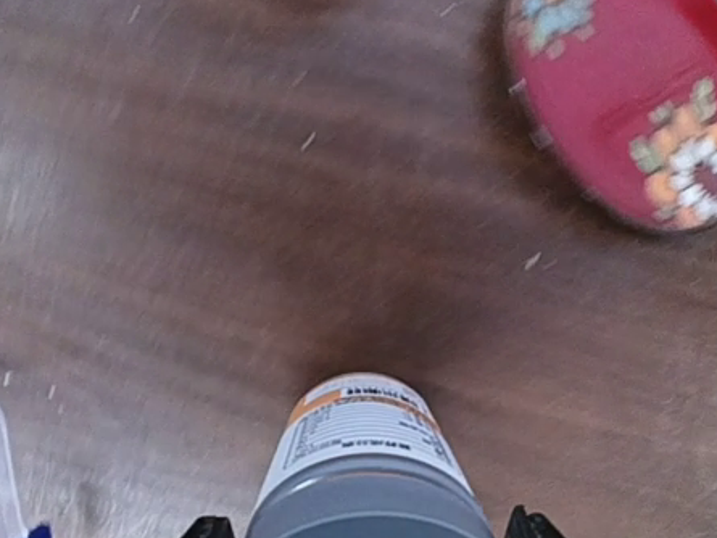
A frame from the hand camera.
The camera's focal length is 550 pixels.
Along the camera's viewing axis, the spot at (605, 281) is 232mm out.
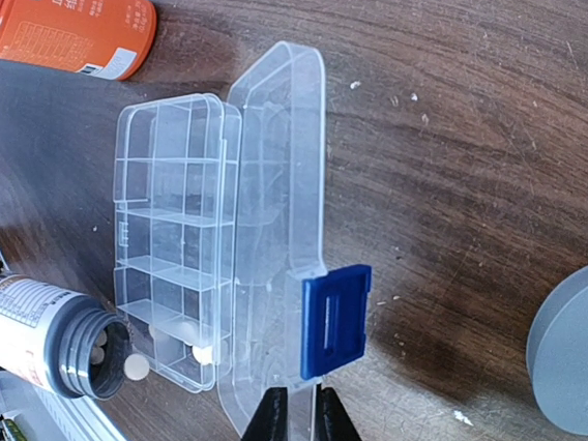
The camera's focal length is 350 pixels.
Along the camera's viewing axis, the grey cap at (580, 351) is 68mm out.
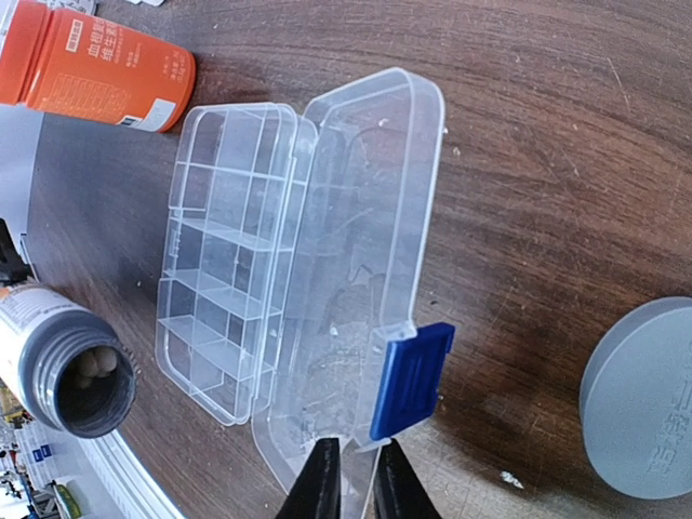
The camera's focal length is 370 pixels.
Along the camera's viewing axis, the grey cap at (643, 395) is 61mm out.
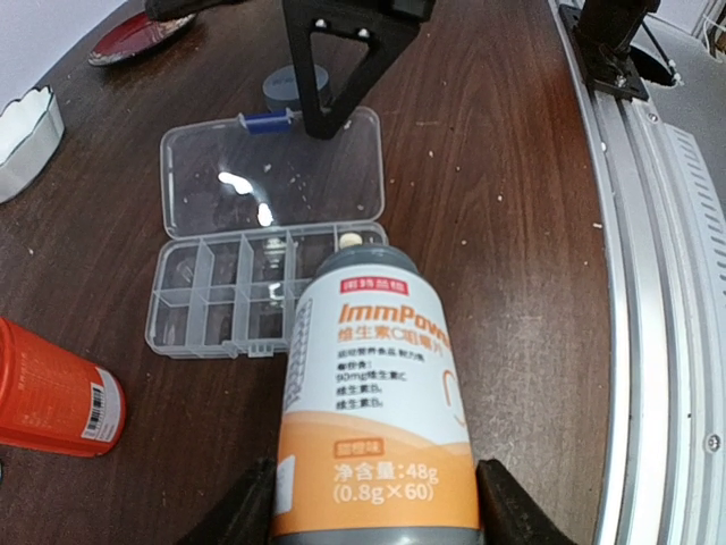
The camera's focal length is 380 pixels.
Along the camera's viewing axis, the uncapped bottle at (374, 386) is 83mm out.
